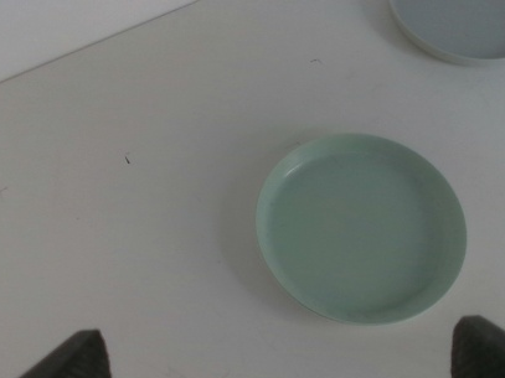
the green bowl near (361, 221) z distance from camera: 0.530m.
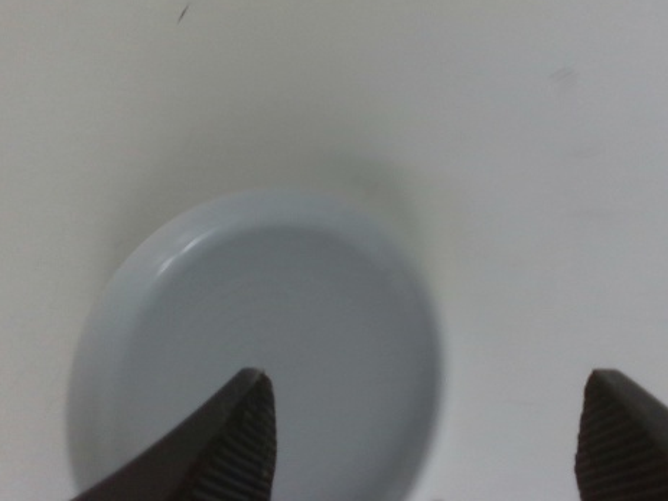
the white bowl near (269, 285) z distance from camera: 0.328m.
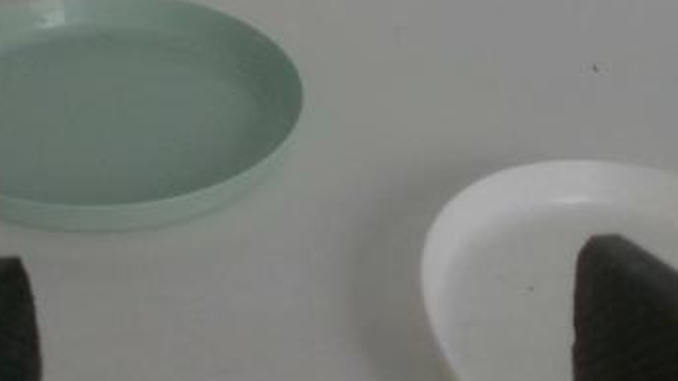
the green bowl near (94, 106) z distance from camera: 0.433m.
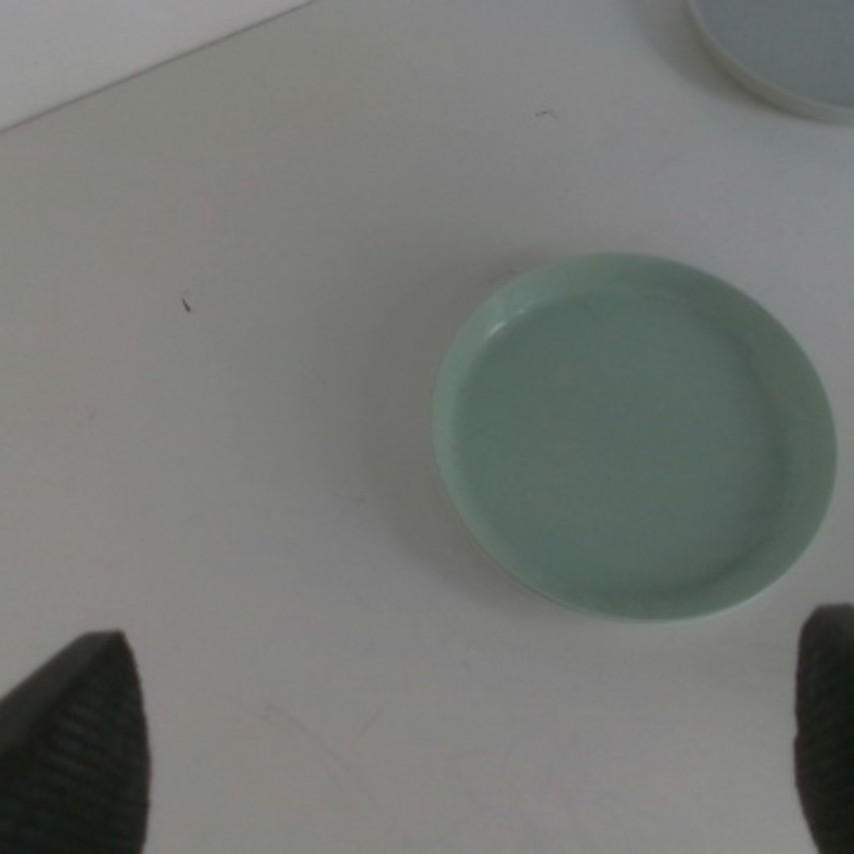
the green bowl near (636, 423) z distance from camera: 0.528m.
